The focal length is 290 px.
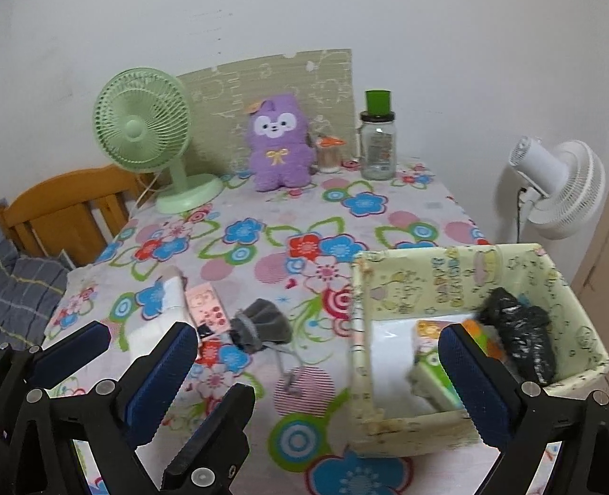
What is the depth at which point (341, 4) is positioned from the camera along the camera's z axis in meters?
0.478

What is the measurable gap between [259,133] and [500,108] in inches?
25.23

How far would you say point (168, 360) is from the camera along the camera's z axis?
8.6 cm

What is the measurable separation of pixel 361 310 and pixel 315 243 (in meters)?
0.245

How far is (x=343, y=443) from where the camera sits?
0.203 meters

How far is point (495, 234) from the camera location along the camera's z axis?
2.717 ft

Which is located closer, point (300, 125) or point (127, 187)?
point (300, 125)

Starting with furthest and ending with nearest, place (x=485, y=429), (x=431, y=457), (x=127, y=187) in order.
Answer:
1. (x=127, y=187)
2. (x=431, y=457)
3. (x=485, y=429)

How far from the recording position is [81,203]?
737 millimetres

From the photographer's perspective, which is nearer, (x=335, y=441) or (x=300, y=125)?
(x=335, y=441)

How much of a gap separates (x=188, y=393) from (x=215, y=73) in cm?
65.3

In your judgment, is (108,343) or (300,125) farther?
(300,125)

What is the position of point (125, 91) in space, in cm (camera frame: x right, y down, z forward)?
(-32.5, -27.7, 39.4)

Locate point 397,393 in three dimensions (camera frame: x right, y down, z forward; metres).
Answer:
(0.082, 0.131, 0.228)

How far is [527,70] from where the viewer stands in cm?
50.8

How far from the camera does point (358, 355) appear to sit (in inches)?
6.63

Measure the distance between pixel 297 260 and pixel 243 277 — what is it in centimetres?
7.9

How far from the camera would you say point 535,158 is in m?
0.503

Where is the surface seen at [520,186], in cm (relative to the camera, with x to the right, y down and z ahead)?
(67.8, -19.2, 72.0)

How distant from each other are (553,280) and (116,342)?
1.636 ft

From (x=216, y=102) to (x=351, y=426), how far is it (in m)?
0.704

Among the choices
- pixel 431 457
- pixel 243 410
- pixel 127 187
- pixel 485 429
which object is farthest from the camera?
pixel 127 187

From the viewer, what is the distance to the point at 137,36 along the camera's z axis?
49.6 cm
